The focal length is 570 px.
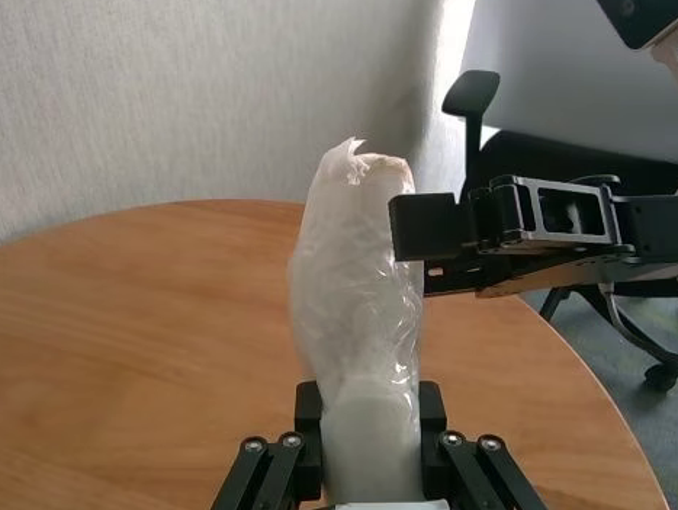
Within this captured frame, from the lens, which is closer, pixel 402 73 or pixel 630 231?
pixel 630 231

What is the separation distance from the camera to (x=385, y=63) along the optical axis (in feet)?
3.489

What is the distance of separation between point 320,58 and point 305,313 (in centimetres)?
77.6

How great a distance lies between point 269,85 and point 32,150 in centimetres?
35.7

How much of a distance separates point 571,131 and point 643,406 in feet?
2.105

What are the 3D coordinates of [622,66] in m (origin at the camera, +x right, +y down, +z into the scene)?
(0.577, -0.385, 1.150)

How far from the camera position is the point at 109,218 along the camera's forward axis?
0.546 metres

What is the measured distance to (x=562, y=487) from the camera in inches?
13.03

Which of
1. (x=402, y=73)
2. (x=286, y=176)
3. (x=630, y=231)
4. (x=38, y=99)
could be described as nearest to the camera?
(x=630, y=231)

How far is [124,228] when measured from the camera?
533 millimetres

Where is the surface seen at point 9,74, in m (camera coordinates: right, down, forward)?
(-0.284, -0.155, 0.481)

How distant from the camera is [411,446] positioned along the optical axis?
0.491ft

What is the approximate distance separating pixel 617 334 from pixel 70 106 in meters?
1.387

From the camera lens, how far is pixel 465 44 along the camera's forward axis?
1276mm

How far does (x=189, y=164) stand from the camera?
70.8cm

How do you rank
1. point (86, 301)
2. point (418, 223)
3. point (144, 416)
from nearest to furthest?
point (418, 223) < point (144, 416) < point (86, 301)

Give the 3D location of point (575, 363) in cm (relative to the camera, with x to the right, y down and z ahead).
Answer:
(16.5, 7.6, 40.1)

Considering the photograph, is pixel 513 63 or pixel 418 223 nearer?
pixel 418 223

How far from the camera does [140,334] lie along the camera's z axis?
0.428m

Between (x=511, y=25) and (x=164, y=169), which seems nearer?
(x=164, y=169)

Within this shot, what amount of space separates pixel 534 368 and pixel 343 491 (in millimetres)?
288

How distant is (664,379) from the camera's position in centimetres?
132.2

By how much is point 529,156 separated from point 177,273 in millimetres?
982
